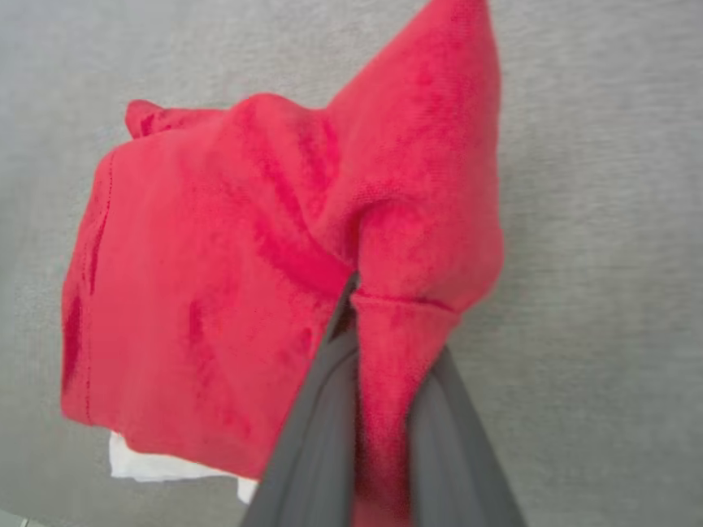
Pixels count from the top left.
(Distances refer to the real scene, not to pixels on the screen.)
Q: How far from the spot at (673, 470) is the spot at (651, 10)?
A: 17.9 cm.
Q: From the camera, how far is the spot at (279, 248)?
A: 12.2 cm.
Q: Give me the range from the camera to the spot at (673, 470).
A: 12.6 cm.
Q: Quick one: depth of the spot at (651, 10)?
A: 15.0 cm.
